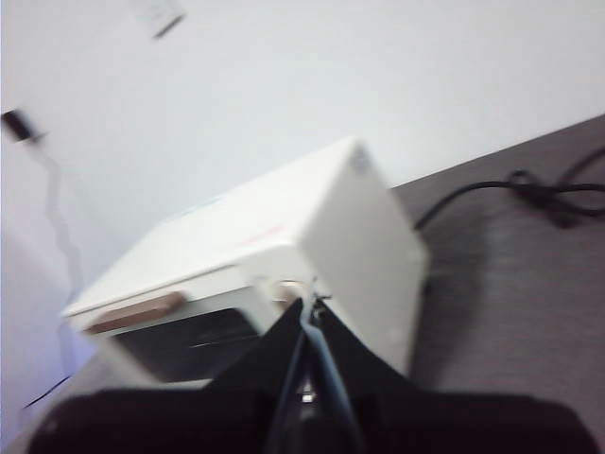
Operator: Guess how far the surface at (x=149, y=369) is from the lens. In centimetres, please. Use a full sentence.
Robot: The surface at (x=149, y=369) is at a depth of 50.8 centimetres.
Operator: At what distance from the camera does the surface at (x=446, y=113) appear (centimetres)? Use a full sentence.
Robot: From the viewpoint of this photo, the surface at (x=446, y=113) is 68.6 centimetres away.
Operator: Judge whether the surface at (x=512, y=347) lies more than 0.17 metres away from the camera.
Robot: Yes.
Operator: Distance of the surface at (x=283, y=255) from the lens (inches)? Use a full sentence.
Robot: Relative to the camera, the surface at (x=283, y=255) sits at a depth of 12.1 inches.
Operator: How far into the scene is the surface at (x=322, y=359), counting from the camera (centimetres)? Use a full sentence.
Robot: Along the camera's viewing axis, the surface at (x=322, y=359) is 10.0 centimetres out.
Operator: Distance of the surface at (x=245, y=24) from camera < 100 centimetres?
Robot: Yes.
